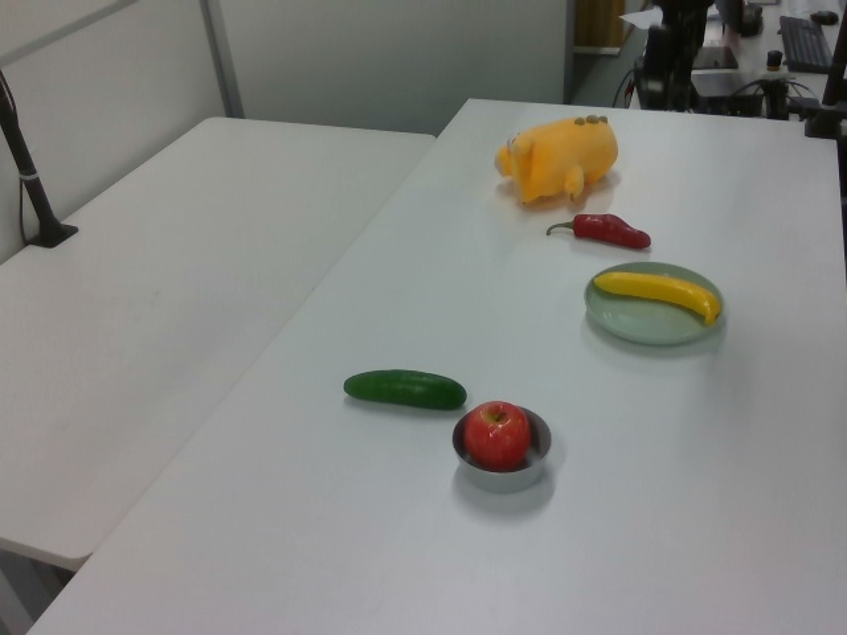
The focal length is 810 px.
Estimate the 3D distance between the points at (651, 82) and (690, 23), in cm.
8.7
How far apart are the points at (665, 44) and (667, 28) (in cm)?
1.7
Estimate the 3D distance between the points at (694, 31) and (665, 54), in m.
0.081
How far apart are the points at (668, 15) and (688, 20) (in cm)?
4.4
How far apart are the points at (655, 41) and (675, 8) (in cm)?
4.5
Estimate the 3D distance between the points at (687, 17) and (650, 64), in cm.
7.4
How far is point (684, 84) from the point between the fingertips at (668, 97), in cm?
4.4
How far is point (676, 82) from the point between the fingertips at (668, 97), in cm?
4.4
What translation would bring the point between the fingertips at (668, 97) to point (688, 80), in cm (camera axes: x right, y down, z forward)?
3.2, -2.8, 1.8
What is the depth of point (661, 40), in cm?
93.6
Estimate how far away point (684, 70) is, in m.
1.051
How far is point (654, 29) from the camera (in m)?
0.937
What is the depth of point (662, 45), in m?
0.937
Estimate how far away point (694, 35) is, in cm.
99.3
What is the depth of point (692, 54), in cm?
103.4
